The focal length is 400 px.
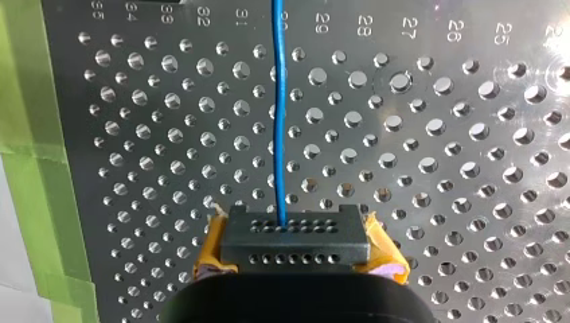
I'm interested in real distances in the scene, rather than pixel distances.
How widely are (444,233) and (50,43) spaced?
242 mm

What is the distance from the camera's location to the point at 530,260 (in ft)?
0.706

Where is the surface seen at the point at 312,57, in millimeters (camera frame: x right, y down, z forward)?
(13, -57, 200)

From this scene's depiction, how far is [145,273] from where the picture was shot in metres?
0.280

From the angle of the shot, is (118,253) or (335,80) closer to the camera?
(335,80)

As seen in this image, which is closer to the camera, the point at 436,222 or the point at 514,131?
the point at 514,131

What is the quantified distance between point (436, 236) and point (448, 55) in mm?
95

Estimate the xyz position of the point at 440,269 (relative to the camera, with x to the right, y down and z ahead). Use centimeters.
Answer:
(8.7, 5.5, 23.0)

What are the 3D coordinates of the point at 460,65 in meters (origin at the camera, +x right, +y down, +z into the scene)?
(0.080, -0.049, 0.187)

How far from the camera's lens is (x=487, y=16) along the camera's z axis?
17.7 centimetres

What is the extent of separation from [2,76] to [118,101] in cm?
7.8

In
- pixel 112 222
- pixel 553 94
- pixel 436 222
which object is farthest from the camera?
pixel 112 222

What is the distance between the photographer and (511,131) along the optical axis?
0.632ft

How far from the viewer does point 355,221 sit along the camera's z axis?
0.115 m

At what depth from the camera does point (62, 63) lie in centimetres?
23.1

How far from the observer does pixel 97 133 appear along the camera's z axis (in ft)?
0.802

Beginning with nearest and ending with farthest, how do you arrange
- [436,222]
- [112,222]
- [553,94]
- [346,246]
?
[346,246], [553,94], [436,222], [112,222]

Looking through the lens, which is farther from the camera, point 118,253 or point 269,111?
point 118,253

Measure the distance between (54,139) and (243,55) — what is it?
137 millimetres

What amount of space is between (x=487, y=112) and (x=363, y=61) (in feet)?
0.207

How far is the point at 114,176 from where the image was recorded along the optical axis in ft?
0.833

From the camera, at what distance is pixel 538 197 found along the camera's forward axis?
202 millimetres

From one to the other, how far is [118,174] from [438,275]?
20.0 centimetres
